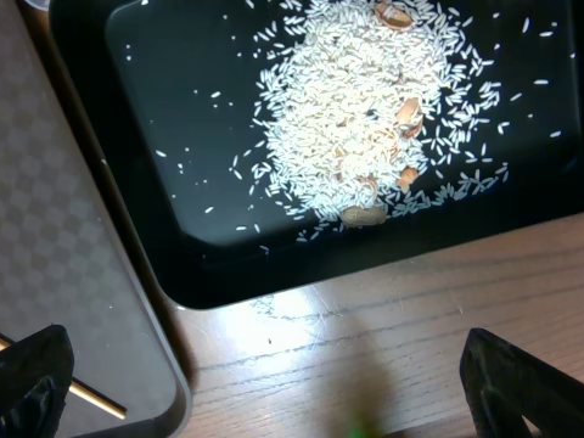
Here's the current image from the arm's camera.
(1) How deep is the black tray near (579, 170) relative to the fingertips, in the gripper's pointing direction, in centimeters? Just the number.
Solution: 15.6
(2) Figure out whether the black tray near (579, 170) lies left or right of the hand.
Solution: right
